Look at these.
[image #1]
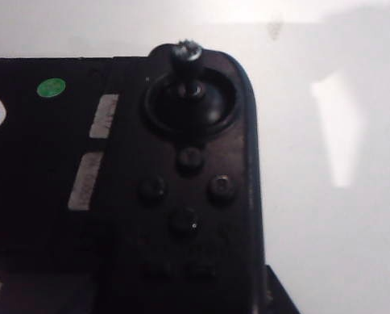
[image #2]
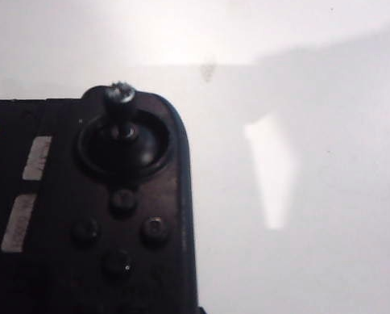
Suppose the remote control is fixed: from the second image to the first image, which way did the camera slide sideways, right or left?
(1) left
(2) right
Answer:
1
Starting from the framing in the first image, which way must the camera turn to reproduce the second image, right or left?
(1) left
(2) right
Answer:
2
